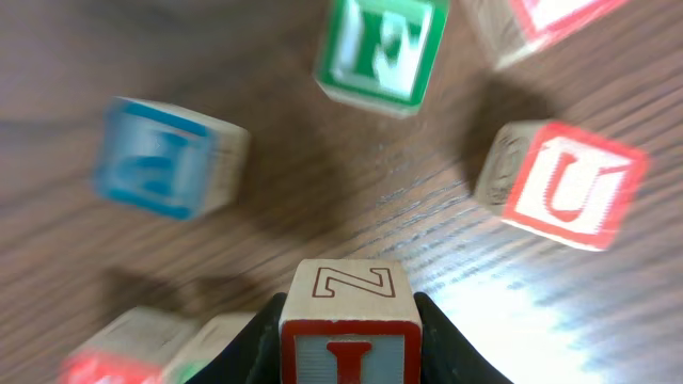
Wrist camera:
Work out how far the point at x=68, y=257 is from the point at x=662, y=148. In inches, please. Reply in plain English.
Estimated: 9.1in.
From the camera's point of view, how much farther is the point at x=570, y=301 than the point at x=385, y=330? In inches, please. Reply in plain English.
The point at x=570, y=301 is farther by 2.5in.
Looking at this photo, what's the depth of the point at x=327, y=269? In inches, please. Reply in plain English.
3.6in from the camera.
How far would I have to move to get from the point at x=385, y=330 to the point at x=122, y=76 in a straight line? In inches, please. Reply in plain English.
It's about 5.1in.
